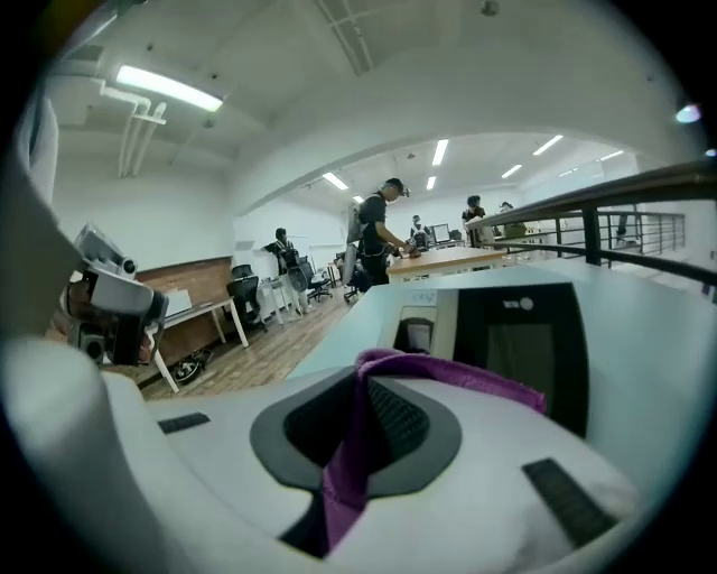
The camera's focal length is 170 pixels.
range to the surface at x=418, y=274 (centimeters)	107.5
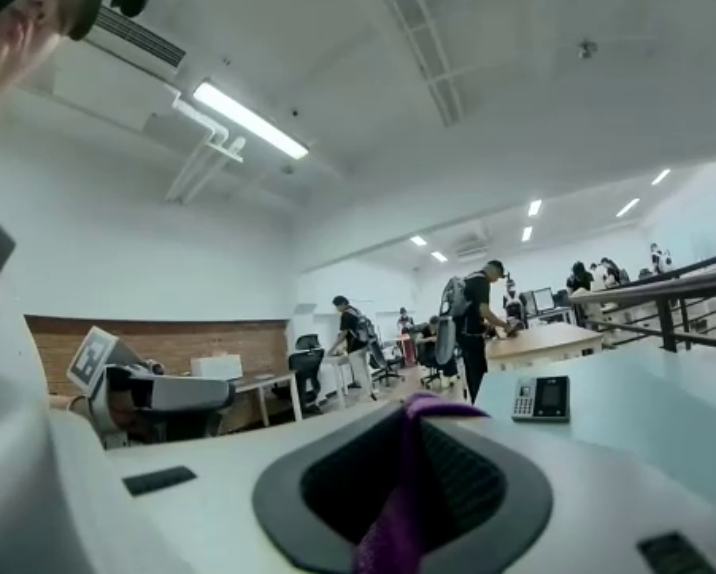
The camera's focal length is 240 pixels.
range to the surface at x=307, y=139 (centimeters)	272.9
